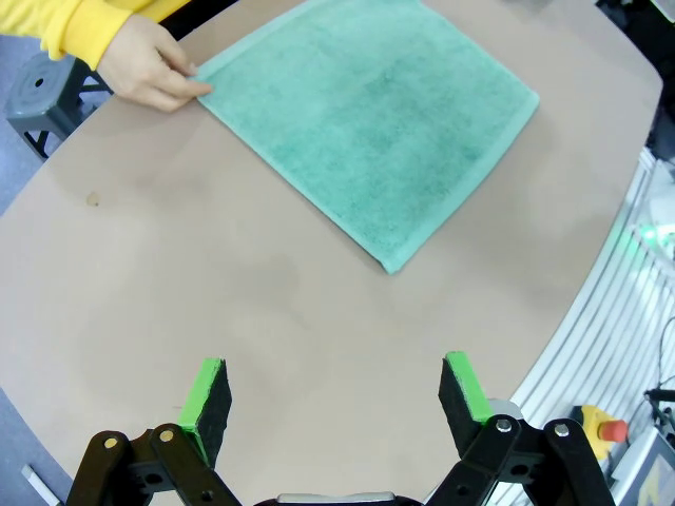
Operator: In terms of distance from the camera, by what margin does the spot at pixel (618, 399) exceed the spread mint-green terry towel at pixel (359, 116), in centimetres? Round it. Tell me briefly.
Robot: by 12 centimetres
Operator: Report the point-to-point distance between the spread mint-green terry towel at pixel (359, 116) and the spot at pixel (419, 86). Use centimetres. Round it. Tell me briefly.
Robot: I get 9 centimetres.
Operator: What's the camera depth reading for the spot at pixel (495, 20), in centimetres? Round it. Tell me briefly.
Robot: Approximately 49 centimetres.
